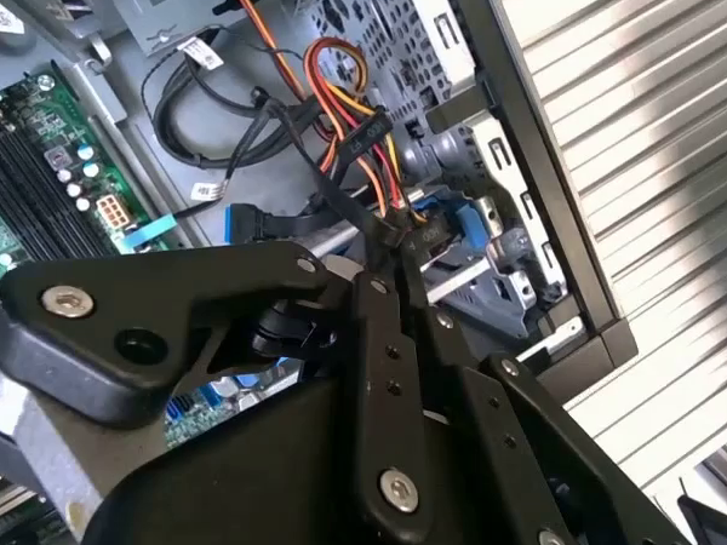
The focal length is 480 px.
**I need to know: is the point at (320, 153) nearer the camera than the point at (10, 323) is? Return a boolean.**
false

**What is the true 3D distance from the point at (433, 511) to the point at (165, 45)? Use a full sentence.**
The direct distance between the point at (433, 511) and the point at (165, 45) works out to 26.0 centimeters.

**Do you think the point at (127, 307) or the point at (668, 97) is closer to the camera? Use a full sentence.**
Of the two, the point at (127, 307) and the point at (668, 97), the one nearest the camera is the point at (127, 307).

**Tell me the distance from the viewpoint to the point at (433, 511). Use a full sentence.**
Relative to the camera, the point at (433, 511) sits at a depth of 6.4 centimeters.

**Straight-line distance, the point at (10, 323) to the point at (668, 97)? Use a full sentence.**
The real-world distance between the point at (10, 323) and the point at (668, 97) is approximately 46.5 centimeters.

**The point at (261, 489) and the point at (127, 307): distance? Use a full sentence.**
The Euclidean distance from the point at (261, 489) to the point at (127, 307) measures 3.5 centimeters.

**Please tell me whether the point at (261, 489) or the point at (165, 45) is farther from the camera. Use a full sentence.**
Of the point at (261, 489) and the point at (165, 45), the camera is farther from the point at (165, 45).

